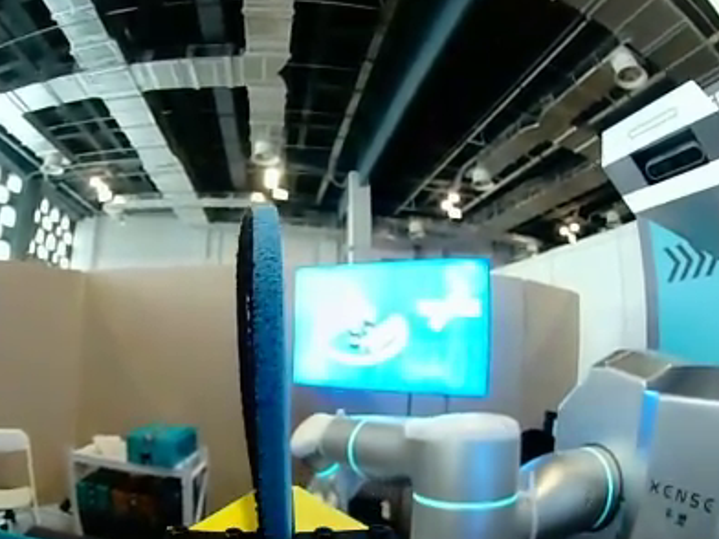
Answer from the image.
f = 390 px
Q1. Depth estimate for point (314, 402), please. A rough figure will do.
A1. 2.2 meters

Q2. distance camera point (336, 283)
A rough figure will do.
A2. 2.0 meters

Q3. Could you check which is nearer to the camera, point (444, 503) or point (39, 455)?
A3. Point (444, 503)

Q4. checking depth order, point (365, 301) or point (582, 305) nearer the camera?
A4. Point (365, 301)

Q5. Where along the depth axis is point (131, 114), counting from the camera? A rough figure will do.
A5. 4.3 meters

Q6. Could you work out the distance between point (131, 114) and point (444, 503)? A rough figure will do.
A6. 5.6 meters

